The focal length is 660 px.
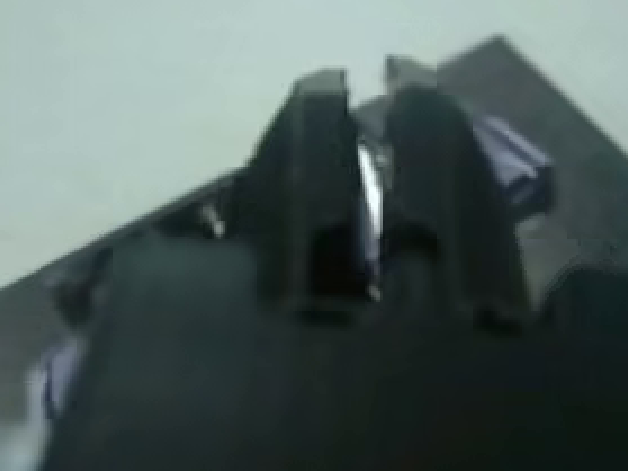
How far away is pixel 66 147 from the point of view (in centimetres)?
16.3

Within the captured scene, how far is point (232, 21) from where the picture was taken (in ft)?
0.571

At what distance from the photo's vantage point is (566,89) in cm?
14.5

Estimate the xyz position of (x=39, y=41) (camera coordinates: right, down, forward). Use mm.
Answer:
(-76, -54, 184)

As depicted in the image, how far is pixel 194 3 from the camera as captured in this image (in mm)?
181

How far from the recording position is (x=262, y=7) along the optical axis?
6.88 inches

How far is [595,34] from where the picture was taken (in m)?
0.151

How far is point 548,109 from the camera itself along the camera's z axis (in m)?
0.115

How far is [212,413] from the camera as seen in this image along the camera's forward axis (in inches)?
1.97

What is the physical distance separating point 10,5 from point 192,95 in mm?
75

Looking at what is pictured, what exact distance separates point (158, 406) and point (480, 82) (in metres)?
0.094

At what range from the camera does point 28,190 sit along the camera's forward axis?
15.8 cm

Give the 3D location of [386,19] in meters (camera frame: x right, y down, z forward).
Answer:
(0.018, -0.055, 0.164)

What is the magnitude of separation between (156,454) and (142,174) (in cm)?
11.4

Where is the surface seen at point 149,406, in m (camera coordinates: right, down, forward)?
(-0.012, 0.012, 0.050)
